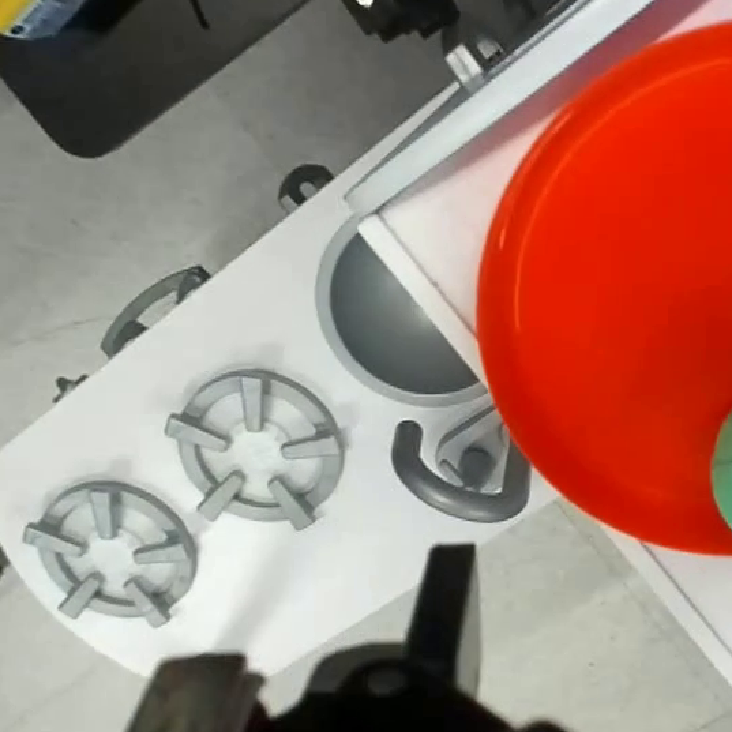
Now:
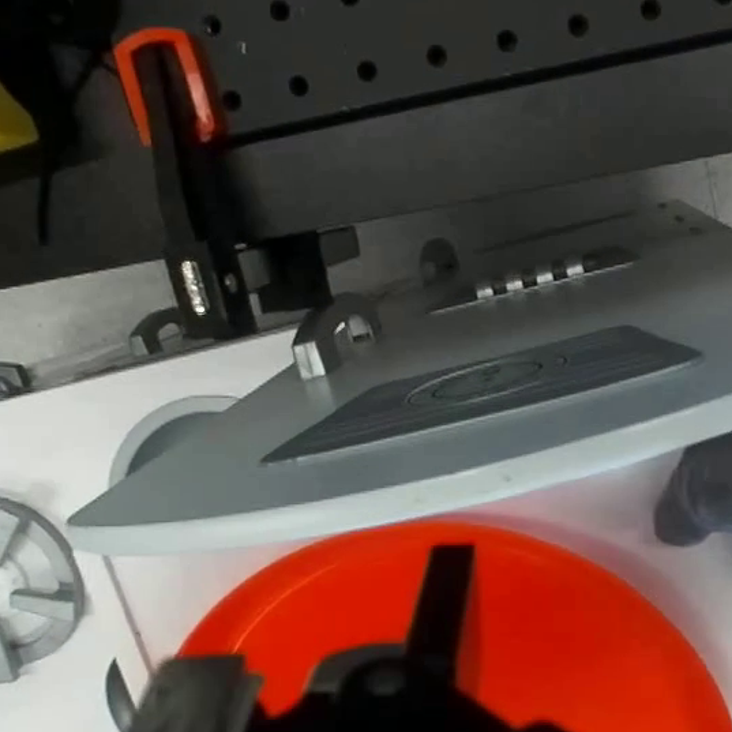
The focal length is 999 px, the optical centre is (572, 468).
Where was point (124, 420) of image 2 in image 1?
[308, 265]
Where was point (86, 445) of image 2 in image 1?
[287, 296]
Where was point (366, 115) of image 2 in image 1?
out of view
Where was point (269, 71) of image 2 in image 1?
out of view
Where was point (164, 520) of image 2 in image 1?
[434, 126]
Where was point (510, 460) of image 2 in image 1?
out of view
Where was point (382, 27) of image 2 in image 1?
out of view
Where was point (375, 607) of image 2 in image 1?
[632, 166]
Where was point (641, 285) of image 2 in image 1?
out of view
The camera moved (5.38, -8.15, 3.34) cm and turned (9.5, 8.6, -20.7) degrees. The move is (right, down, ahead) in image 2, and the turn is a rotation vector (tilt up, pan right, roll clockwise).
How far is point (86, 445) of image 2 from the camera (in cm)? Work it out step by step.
Match in image 1: (287, 296)
Lens distortion: small
Without the rotation = (287, 296) rotated by (-9.5, -8.6, 20.7) degrees = (182, 337)
Disparity in y = 337 - 445 = -108 px
Pixels from centre = 337 - 468 = -131 px
Depth = (focal length * move down - pixels from centre * move ahead) / disparity = (999 * (-8.15) - (-131) * 3.34) / (-108) = (-8141.85 - (-437.54)) / (-108) = -7704.31 / (-108) = 71.3 cm
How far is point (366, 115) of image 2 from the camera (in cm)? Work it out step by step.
Match in image 1: out of view, so can't triangulate
Depth ≈ 37.2 cm
